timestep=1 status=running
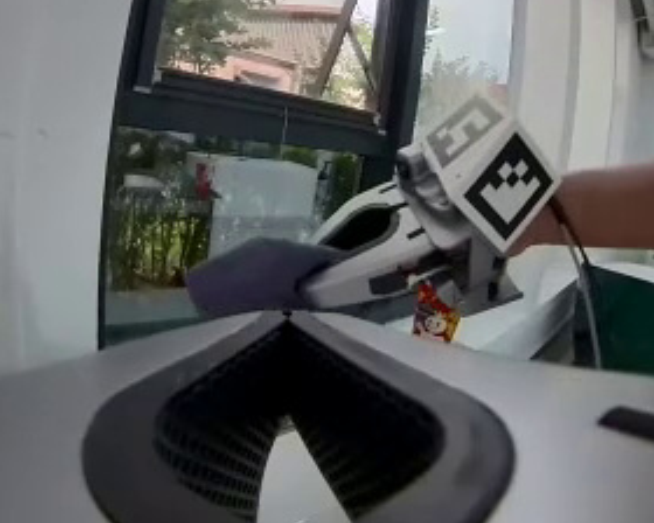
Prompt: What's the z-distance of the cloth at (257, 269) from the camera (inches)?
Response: 10.0 in

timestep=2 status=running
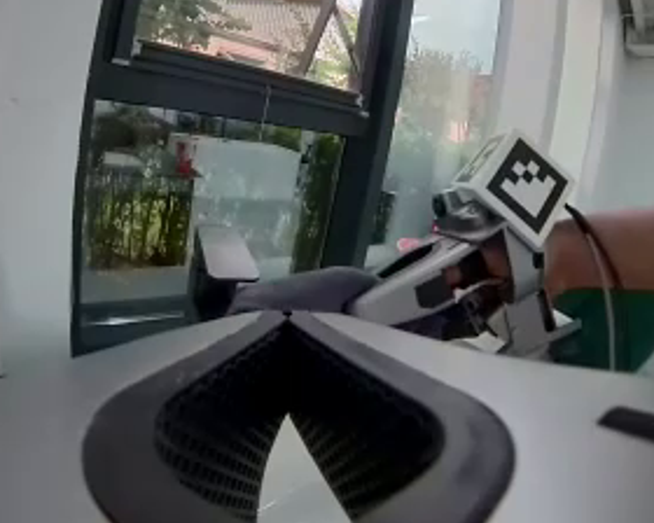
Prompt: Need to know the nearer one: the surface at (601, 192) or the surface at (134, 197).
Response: The surface at (134, 197)

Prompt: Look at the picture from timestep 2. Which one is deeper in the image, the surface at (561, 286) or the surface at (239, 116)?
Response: The surface at (239, 116)

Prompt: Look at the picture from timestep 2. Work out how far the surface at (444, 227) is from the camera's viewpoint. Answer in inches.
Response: 11.6 in

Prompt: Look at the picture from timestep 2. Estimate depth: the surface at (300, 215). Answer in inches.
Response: 43.6 in

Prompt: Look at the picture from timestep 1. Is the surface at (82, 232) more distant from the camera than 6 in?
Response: Yes

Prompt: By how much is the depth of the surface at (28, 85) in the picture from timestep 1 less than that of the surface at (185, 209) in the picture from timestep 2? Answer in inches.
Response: 23.7 in

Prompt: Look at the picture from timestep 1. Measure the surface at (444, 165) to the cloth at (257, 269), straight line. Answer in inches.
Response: 5.8 in

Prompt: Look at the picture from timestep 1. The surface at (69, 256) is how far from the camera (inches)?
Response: 14.2 in

